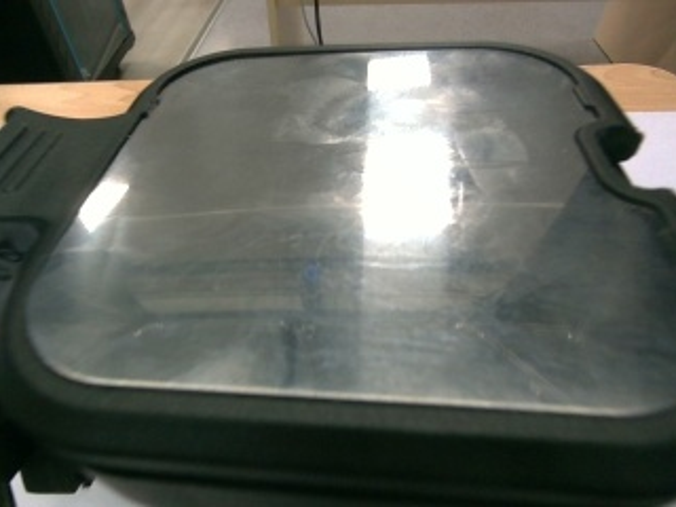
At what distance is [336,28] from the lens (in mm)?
1845

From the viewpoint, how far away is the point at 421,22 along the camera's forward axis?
73.09 inches

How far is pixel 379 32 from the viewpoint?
180.6 centimetres

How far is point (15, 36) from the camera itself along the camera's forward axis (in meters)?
1.121

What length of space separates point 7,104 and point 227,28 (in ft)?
6.092

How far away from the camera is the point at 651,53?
1548 millimetres

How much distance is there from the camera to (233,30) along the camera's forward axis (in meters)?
1.884

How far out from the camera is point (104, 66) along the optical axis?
157.2 centimetres

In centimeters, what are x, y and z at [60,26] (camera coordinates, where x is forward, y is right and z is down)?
(126.7, -80.4, -65.8)

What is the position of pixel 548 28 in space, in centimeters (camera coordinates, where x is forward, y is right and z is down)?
(176.6, 78.5, -84.4)

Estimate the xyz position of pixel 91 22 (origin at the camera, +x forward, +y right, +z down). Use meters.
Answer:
(1.509, -0.844, -0.794)

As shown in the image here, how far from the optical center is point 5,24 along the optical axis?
1095 mm

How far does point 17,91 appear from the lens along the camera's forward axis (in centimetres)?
29.3
